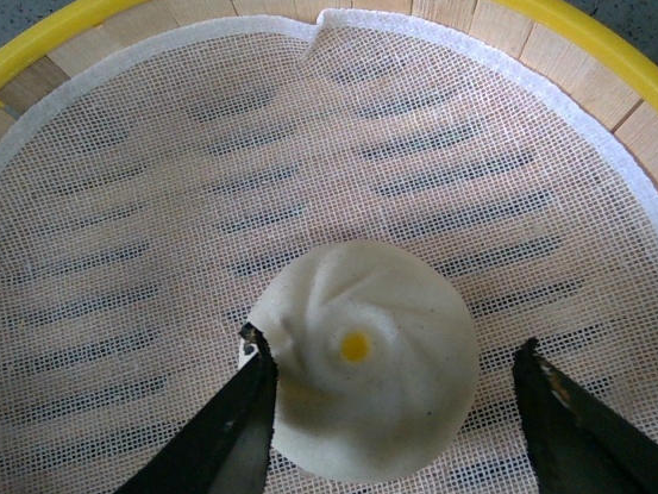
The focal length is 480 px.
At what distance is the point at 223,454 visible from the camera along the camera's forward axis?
0.07m

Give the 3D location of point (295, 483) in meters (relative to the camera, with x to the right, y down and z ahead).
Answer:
(-0.009, 0.061, 0.121)

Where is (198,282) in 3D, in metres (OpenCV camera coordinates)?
(-0.038, 0.011, 0.140)

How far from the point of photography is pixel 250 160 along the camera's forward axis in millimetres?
149

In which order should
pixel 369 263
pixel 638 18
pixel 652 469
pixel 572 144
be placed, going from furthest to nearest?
1. pixel 638 18
2. pixel 572 144
3. pixel 369 263
4. pixel 652 469

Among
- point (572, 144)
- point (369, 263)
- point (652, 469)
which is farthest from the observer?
point (572, 144)

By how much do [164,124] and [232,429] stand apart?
0.11 m

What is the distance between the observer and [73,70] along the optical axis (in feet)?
0.45

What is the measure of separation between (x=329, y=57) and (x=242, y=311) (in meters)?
0.08

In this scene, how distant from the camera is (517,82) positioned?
13.3cm

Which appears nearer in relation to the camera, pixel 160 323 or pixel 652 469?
pixel 652 469

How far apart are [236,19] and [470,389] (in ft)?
0.40

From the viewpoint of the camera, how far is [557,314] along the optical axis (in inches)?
5.00

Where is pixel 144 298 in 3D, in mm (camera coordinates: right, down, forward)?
(-54, 15, 140)

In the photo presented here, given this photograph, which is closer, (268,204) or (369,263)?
(369,263)

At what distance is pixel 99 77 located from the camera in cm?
14.2

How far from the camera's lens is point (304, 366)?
0.317 ft

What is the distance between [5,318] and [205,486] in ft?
0.35

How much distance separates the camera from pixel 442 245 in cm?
13.7

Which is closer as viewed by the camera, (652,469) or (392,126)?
(652,469)

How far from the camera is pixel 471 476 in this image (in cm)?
11.7

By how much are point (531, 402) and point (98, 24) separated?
140 millimetres

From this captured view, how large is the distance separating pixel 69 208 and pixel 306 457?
104mm
